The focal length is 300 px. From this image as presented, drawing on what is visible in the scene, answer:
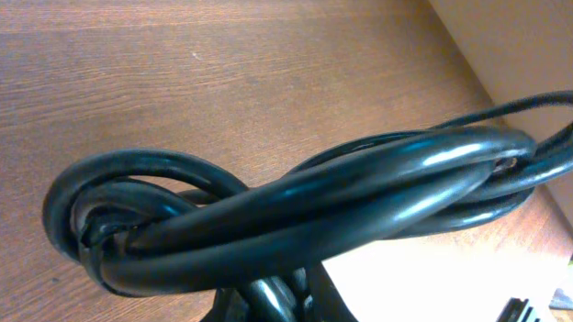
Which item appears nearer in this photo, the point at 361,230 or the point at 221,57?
the point at 361,230

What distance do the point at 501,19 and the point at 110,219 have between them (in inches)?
35.87

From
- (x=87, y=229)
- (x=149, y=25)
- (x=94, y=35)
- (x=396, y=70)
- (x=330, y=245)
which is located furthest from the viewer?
(x=396, y=70)

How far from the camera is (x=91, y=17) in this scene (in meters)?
0.34

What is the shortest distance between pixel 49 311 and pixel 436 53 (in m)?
0.81

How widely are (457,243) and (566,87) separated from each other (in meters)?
0.47

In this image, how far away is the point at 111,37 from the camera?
1.130 feet

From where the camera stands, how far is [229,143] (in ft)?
1.20

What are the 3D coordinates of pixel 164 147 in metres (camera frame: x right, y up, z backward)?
(-0.133, 0.015, -0.326)

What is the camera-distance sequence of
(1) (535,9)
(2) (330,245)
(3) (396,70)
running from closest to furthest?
(2) (330,245) < (3) (396,70) < (1) (535,9)

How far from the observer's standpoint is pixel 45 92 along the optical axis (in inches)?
11.50

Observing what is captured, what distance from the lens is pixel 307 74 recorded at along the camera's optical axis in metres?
0.47

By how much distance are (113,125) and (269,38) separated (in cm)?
26.6

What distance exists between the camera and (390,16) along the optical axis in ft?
2.20

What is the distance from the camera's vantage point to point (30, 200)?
25.6 cm

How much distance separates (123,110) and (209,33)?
6.64 inches

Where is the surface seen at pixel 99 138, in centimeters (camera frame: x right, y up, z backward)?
(-18.8, 2.2, -29.9)

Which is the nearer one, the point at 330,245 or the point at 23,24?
the point at 330,245

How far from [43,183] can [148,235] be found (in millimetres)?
278

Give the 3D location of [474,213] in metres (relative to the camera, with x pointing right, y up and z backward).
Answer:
(0.047, -0.013, -0.074)

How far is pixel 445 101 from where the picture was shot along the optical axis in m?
0.64

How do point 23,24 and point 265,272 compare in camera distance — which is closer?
point 265,272

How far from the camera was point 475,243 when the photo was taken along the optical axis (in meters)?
0.51
